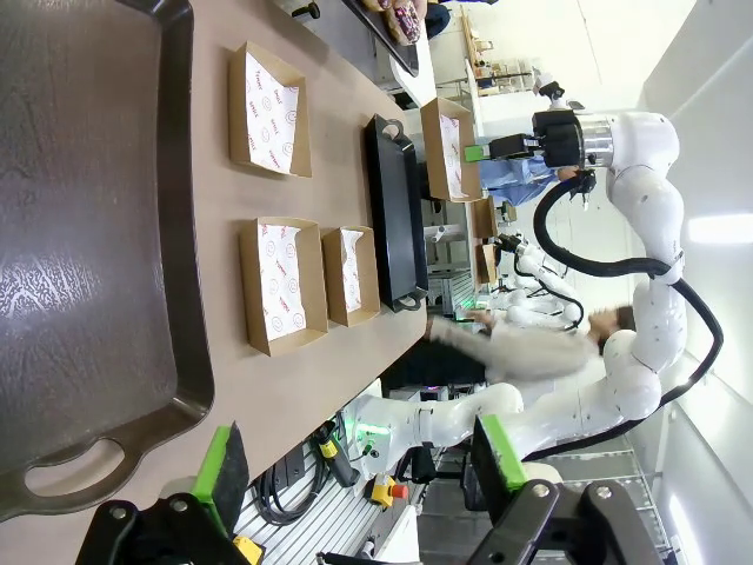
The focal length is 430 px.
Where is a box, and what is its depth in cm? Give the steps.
Pixel: (307, 238)
Opposite edges: (277, 217), (289, 350)
Apparent size = sqrt((289 - 277)**2 + (350 - 217)**2) = 134 px
Actual size ~ 15.7 cm
Distance = focal length * actual size / apparent size = 430 * 15.7 / 134 = 50.4 cm
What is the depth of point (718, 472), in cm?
214.3
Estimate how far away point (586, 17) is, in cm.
346.5
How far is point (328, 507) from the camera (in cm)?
85.6
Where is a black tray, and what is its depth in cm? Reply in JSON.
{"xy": [106, 353], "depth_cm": 27.2}
